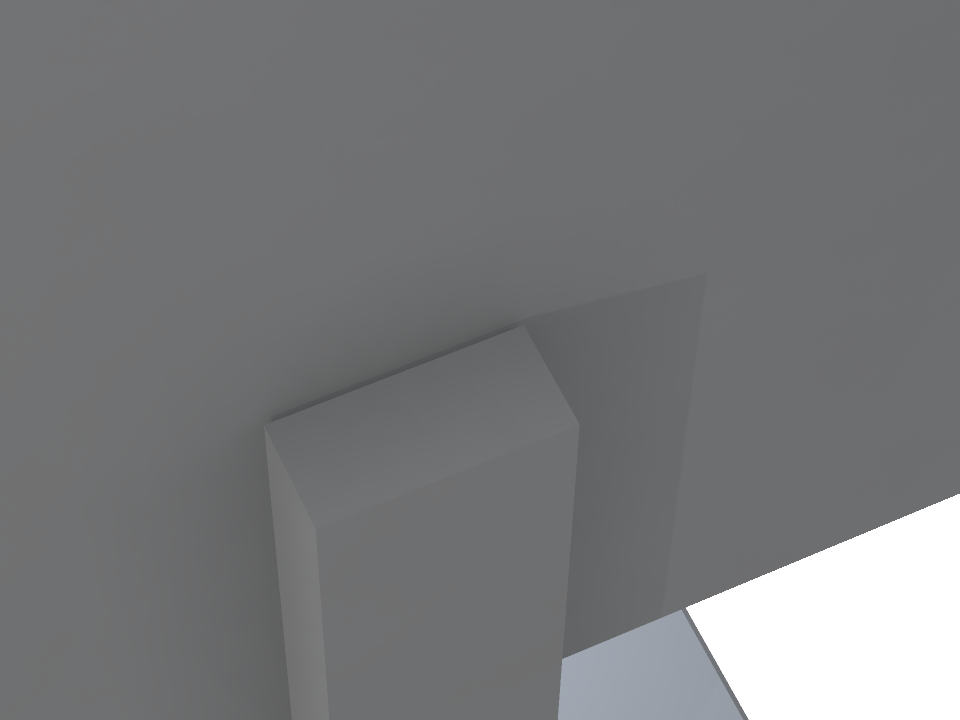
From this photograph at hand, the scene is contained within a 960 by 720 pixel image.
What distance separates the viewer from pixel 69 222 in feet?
1.65

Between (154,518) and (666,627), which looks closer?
(154,518)

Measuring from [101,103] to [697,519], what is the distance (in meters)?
0.26

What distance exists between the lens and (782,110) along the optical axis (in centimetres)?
57.5

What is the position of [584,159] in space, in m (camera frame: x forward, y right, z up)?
(0.558, 0.019, 0.037)

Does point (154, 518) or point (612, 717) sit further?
point (612, 717)

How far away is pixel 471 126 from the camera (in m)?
0.53

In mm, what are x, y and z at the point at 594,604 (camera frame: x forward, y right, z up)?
(715, 27, -58)

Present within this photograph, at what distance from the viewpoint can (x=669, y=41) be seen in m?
0.54

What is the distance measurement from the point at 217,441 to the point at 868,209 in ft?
0.47

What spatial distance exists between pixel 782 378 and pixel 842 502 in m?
0.08

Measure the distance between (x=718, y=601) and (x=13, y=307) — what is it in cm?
39.8

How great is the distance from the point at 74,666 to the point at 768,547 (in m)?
0.19

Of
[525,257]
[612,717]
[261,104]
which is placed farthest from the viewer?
[612,717]

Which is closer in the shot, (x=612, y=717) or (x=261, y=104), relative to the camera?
(x=261, y=104)

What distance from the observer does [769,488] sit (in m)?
0.71

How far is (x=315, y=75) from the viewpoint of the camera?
50.1 centimetres

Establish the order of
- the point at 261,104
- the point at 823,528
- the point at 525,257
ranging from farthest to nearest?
the point at 823,528 > the point at 525,257 > the point at 261,104

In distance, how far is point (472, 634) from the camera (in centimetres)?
63.5

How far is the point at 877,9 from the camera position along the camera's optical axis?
0.56 m

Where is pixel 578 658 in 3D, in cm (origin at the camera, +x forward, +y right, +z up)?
(85.6, 2.8, -8.4)

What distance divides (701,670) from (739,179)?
29.3 cm

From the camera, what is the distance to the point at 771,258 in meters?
0.62
